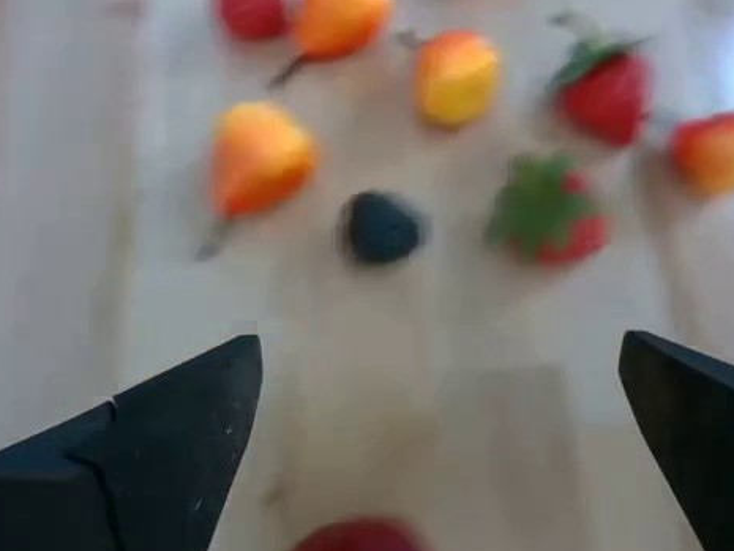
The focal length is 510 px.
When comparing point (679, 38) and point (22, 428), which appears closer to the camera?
point (22, 428)

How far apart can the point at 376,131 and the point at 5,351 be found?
5.26 inches

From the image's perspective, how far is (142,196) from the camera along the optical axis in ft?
0.565

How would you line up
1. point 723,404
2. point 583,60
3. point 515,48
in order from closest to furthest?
point 723,404
point 583,60
point 515,48

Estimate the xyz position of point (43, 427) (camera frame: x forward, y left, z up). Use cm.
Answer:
(15.1, 9.1, -4.3)

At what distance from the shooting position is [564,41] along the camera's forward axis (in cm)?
20.2

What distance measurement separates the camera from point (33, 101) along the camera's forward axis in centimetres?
17.9

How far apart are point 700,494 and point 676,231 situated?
0.128 meters

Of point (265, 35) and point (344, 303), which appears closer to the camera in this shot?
point (344, 303)

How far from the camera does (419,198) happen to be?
178 mm

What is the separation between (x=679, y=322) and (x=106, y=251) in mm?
191

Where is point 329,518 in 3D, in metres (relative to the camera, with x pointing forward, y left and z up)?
(0.148, 0.011, -0.070)

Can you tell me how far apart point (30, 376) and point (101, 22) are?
12.5 cm

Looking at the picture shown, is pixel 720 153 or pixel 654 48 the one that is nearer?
pixel 720 153

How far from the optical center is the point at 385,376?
16.0cm

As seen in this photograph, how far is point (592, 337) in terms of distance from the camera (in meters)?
0.168

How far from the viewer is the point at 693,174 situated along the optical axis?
176 millimetres

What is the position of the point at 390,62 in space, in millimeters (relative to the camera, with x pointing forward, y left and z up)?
(193, -9, 80)

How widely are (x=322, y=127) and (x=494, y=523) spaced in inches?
5.55

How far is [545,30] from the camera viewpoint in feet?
0.665

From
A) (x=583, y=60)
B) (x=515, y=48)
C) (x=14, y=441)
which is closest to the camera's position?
(x=14, y=441)

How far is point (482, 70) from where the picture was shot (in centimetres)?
16.6

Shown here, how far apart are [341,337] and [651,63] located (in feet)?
0.554
